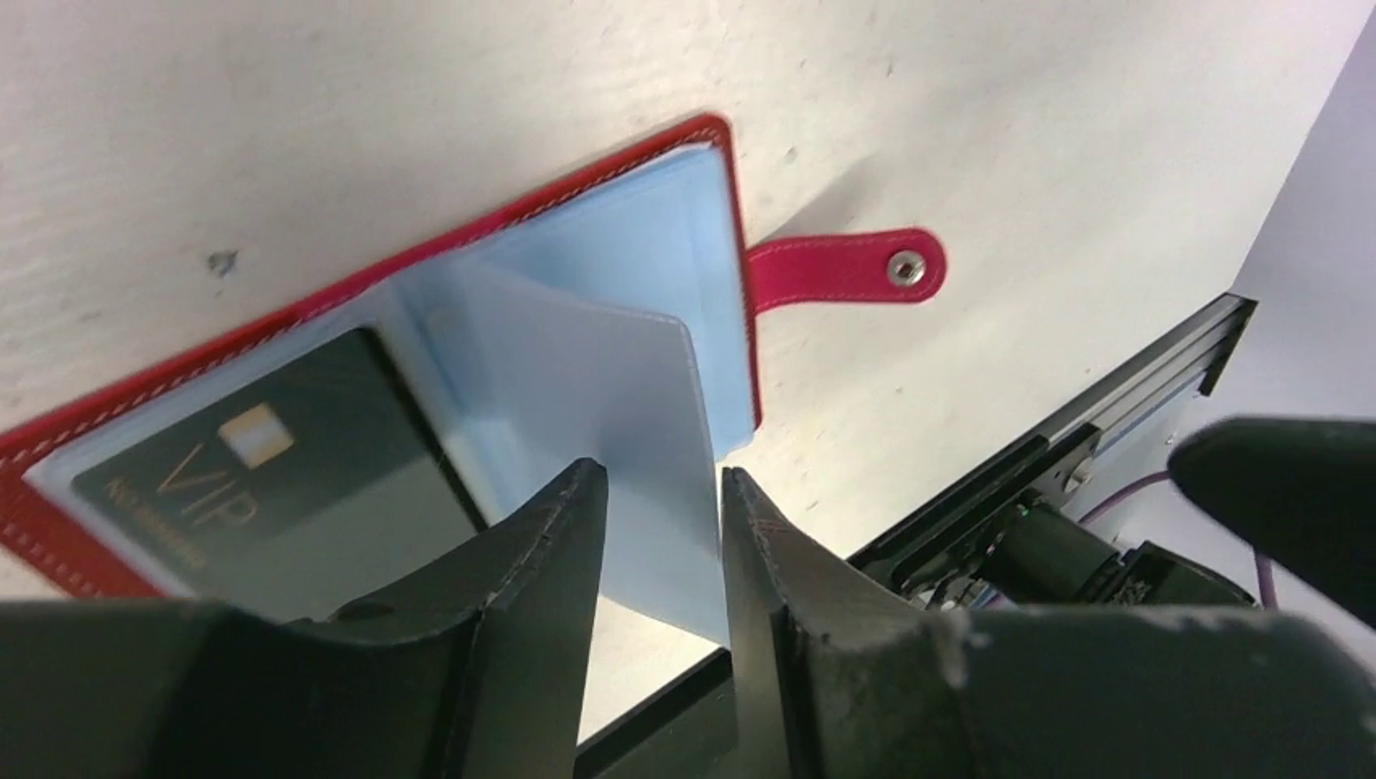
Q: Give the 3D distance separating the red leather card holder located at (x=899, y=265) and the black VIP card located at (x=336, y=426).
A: About 14.1 centimeters.
